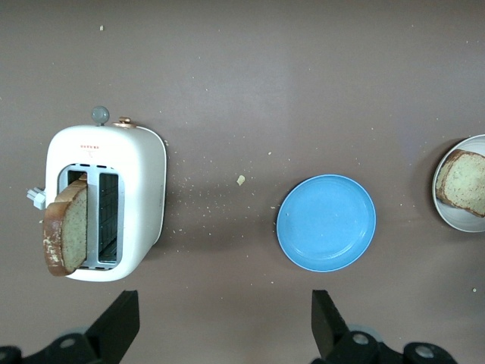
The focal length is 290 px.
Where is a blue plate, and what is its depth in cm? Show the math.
Pixel: (326, 224)
Opposite edges: (276, 223), (375, 223)
Span in the image = 375 - 276 = 99 px
True span ~ 19.6 cm
Distance from the camera = focal length * true span / span in the image = 290 * 19.6 / 99 = 57.4 cm
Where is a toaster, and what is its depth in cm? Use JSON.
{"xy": [122, 155], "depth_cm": 38.9}
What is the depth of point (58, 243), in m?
0.33
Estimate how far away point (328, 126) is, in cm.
56.1
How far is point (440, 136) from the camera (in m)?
0.58
